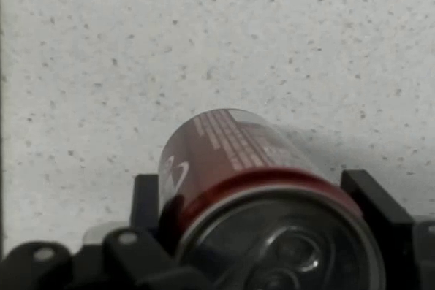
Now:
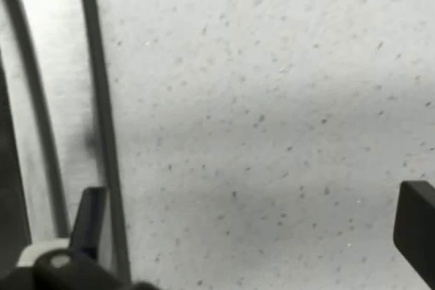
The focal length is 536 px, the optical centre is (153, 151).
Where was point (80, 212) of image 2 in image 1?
on the gripper
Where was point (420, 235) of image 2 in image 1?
on the gripper
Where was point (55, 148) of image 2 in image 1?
out of view
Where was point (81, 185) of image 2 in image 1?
out of view
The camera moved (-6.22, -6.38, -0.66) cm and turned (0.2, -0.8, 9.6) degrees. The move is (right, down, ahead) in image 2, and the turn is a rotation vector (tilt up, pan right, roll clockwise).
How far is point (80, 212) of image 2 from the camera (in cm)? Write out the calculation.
In image 1: it moves with the camera, so can't triangulate
Depth by eye ≈ 13.9 cm
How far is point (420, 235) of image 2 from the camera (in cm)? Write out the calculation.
In image 1: it moves with the camera, so can't triangulate
Depth by eye ≈ 14.7 cm
